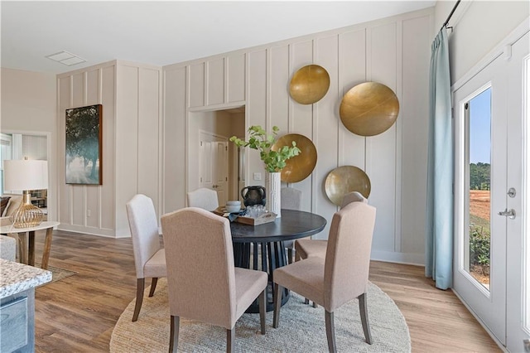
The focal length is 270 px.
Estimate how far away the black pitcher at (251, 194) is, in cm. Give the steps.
Edge pixels: (240, 194), (265, 194)
True size: about 22.7 cm
Apparent size = 265 - 240 = 25 px
Distance from the camera = focal length * true size / apparent size = 270 * 22.7 / 25 = 245.2 cm
